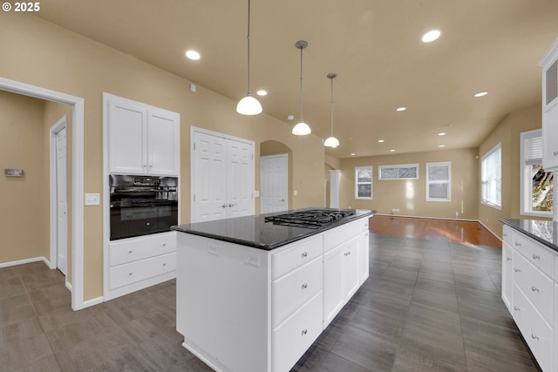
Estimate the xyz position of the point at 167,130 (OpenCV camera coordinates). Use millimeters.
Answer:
(-1482, -744, 3088)

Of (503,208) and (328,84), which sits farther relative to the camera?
(503,208)

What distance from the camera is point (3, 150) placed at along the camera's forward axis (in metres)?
3.49

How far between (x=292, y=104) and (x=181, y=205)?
2.64 m

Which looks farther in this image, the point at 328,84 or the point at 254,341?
the point at 328,84

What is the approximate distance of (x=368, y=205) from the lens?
10859 millimetres

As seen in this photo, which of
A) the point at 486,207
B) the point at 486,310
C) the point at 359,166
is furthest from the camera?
the point at 359,166

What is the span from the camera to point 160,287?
2871 millimetres

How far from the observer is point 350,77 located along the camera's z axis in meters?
3.25

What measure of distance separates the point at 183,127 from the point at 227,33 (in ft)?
4.82

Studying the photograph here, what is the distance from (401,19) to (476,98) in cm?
289

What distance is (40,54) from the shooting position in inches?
84.5

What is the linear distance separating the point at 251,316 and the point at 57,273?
11.8 feet

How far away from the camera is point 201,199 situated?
11.5ft

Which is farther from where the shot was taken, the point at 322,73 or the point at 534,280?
the point at 322,73

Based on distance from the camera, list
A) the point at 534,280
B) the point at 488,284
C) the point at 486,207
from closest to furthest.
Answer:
the point at 534,280, the point at 488,284, the point at 486,207

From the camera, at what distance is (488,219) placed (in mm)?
6836

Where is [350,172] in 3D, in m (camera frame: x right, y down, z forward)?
(3.44, -0.67, 11.20)

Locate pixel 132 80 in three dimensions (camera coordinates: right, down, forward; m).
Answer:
(-1.76, -1.26, 2.77)

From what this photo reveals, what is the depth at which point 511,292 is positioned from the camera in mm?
2078

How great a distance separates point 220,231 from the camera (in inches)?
64.1

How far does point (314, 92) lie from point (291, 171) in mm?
2112

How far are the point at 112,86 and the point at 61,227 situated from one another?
2203mm
